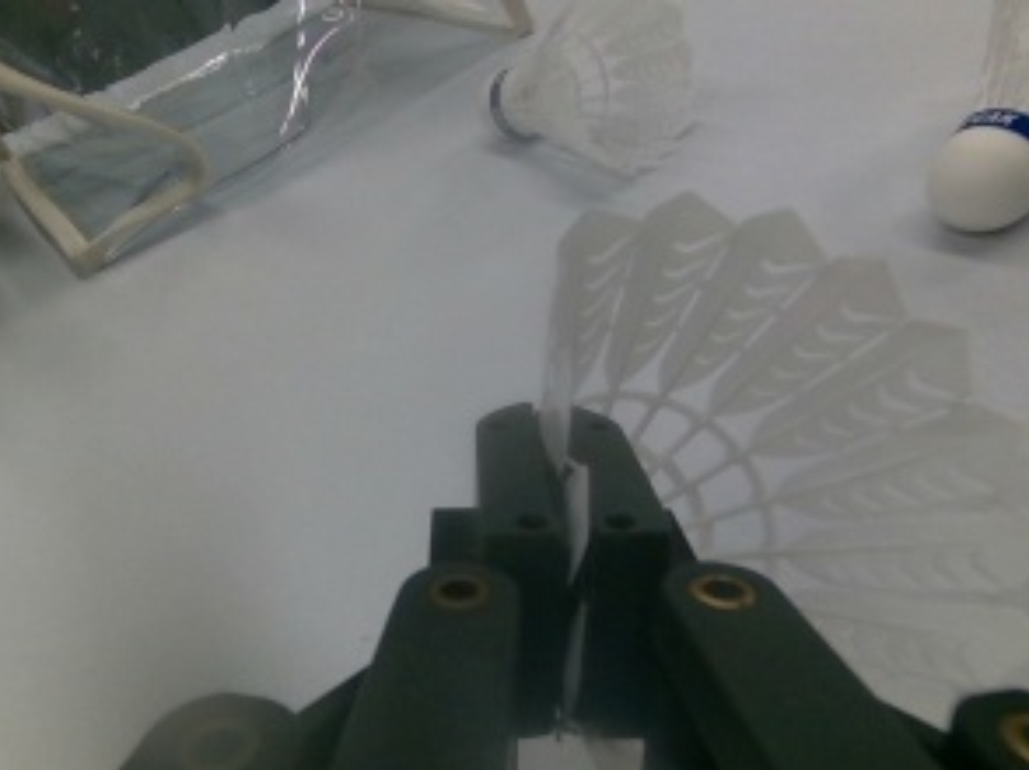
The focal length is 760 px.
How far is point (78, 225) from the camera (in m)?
0.346
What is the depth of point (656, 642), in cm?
7.2
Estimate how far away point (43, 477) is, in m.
0.230
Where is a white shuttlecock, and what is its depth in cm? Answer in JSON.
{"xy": [593, 96], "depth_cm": 25.3}
